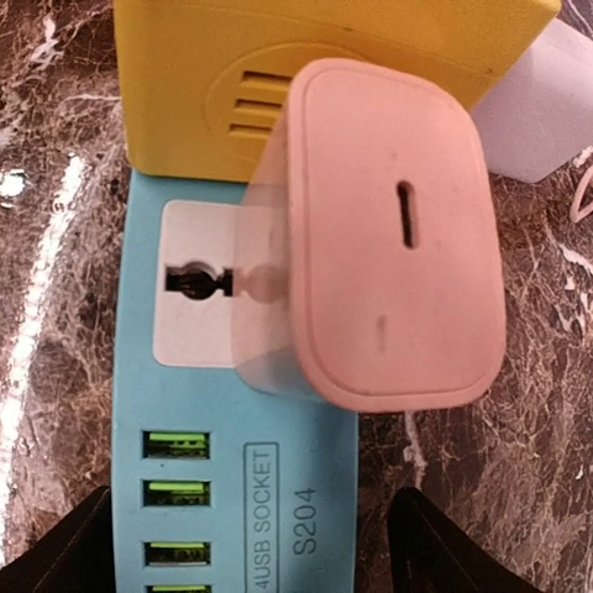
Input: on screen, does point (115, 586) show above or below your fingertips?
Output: Below
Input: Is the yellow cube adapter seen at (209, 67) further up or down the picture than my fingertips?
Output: Up
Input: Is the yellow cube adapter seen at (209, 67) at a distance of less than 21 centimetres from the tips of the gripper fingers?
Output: Yes
